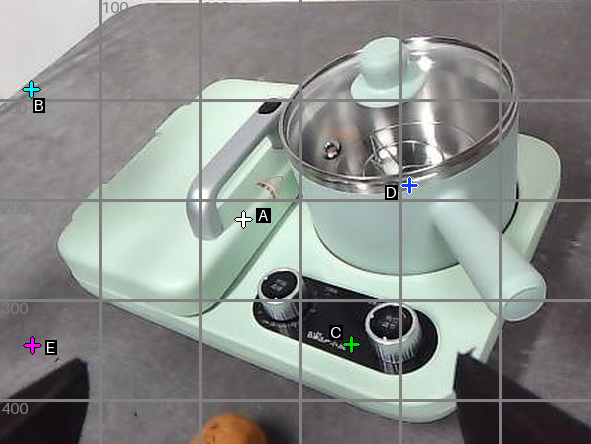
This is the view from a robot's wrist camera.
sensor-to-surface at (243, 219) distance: 46.6 centimeters.
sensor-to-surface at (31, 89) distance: 96.1 centimeters.
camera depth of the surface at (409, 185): 36.6 centimeters.
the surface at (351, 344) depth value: 39.6 centimeters.
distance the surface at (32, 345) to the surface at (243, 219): 25.0 centimeters.
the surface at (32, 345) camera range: 55.2 centimeters.
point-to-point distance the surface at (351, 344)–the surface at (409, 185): 11.1 centimeters.
